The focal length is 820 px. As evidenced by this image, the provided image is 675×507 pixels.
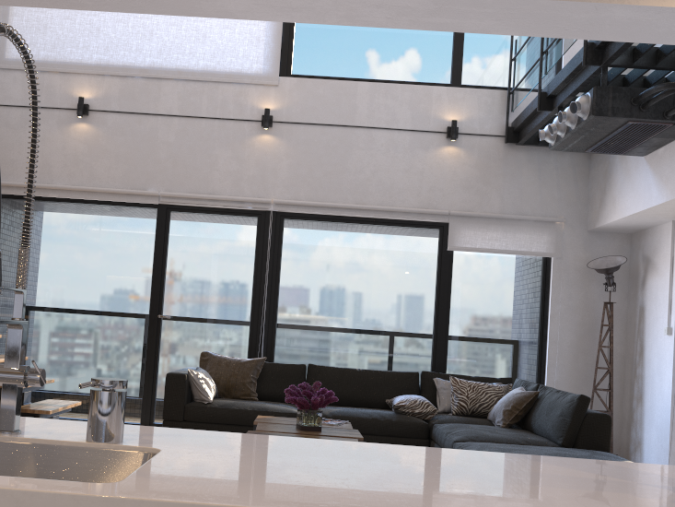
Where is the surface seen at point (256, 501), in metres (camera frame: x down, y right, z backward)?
(0.37, -0.12, -1.21)

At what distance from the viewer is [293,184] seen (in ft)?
24.7

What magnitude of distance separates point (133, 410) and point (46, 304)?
4.18 feet

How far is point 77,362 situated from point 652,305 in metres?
5.07

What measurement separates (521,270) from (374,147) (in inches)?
69.4

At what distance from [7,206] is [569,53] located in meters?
5.39

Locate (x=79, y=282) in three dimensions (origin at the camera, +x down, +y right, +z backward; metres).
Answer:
(0.27, -2.39, -7.46)

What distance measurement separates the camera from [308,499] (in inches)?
49.4

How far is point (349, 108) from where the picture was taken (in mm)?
7613

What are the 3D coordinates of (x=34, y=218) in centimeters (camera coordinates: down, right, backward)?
(-32, -283, -750)

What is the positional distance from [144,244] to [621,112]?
14.0ft

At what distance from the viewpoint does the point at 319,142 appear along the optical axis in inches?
298

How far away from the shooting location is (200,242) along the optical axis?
7540 mm

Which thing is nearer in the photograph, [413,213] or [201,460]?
[201,460]

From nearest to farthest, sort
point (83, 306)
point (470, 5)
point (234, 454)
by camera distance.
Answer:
1. point (234, 454)
2. point (470, 5)
3. point (83, 306)

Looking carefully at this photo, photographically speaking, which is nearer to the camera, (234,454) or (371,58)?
(234,454)

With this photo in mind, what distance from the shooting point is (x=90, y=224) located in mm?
7510

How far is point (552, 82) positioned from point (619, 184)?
1.11 meters

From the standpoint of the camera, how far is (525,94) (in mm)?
7129

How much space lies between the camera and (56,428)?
1816mm

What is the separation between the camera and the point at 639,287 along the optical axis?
7264 millimetres

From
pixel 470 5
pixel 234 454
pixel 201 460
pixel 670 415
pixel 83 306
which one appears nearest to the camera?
pixel 201 460
